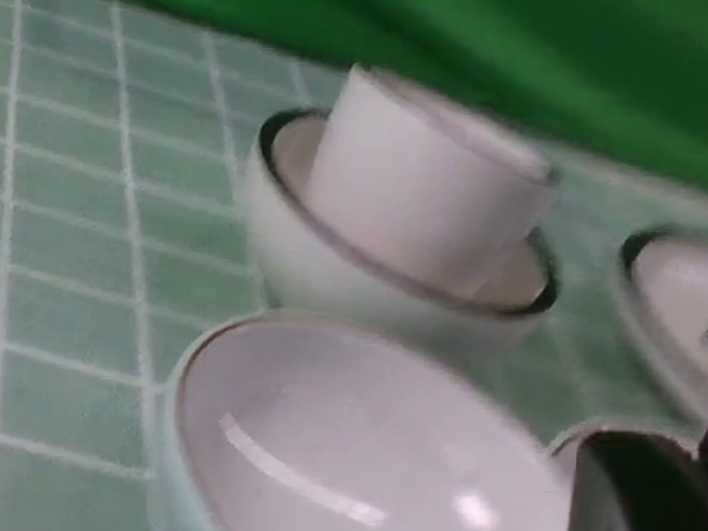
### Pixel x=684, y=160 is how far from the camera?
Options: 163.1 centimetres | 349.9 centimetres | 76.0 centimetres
76.0 centimetres

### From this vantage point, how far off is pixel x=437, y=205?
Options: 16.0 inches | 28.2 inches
16.0 inches

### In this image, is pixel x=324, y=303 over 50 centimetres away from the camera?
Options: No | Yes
No

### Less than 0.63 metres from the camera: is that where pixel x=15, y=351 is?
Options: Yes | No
Yes

